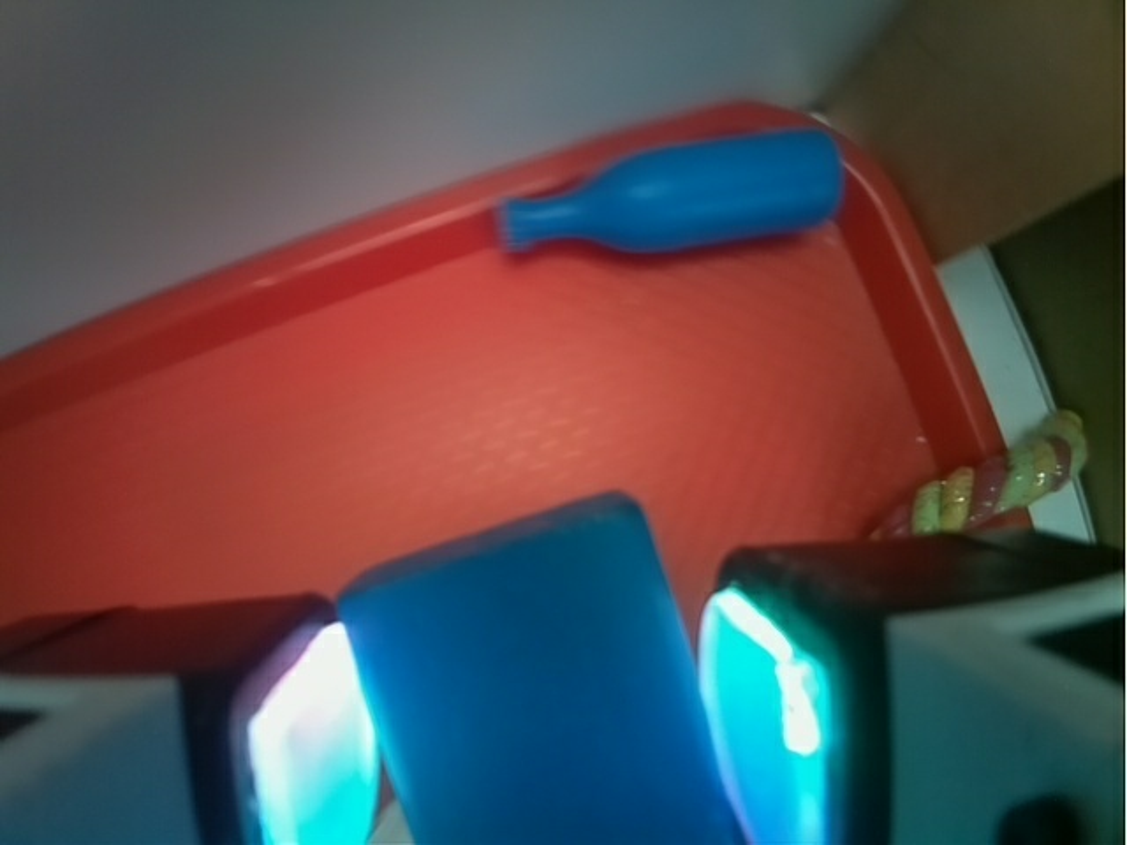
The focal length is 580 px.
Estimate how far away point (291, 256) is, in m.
0.18
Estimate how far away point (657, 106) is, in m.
0.18
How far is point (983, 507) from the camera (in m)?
0.17
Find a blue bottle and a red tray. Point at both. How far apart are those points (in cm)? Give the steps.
Blue bottle: at (768, 183), depth ~ 17.9 cm
Red tray: at (381, 388), depth ~ 19.7 cm
Offset in the image plane ~ 14.1 cm
Depth offset = 19.7 - 17.9 = 1.8 cm
Straight-line distance = sqrt(offset in the image plane**2 + depth offset**2) = sqrt(14.1**2 + 1.8**2) = 14.2 cm
